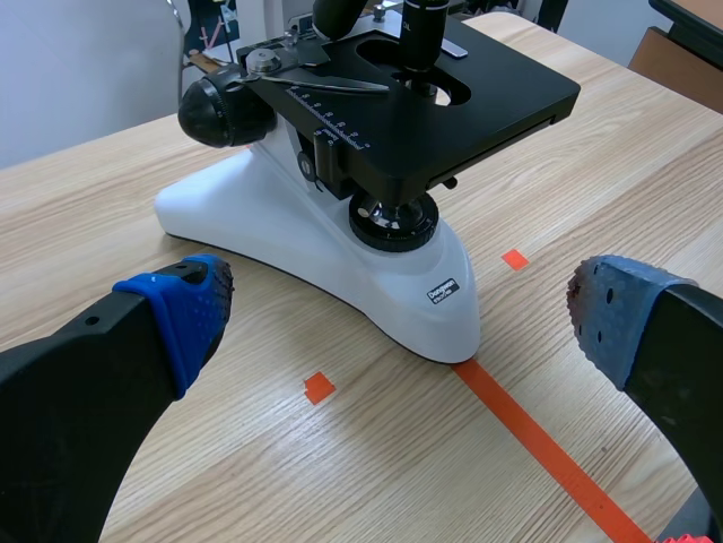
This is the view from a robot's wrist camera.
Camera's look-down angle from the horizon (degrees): 52 deg
